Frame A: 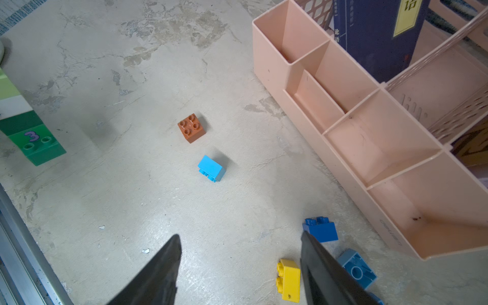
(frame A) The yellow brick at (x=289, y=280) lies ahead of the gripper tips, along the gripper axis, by 53 mm.
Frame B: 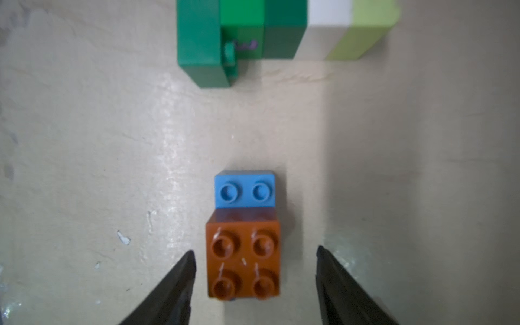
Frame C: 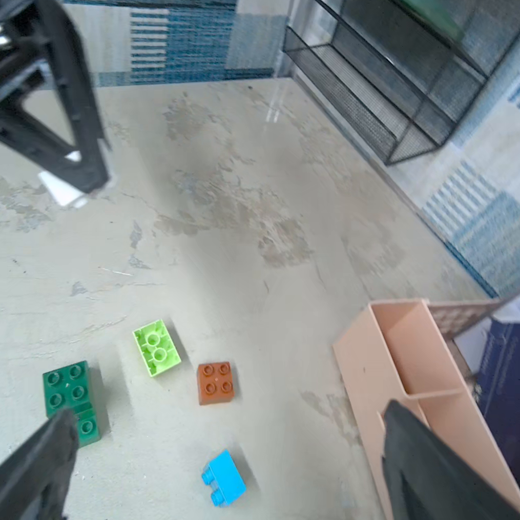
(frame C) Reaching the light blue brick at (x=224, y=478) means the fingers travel 6 mm to the left, 198 mm down and 106 mm forward.
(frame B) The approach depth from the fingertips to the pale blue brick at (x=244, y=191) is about 16 mm.
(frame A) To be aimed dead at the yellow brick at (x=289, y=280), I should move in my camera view down.
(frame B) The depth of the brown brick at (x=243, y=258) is 78 mm.
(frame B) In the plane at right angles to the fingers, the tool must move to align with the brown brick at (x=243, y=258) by 6 mm to the left and 19 mm up.
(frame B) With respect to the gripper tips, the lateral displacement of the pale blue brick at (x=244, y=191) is 7 mm to the left.
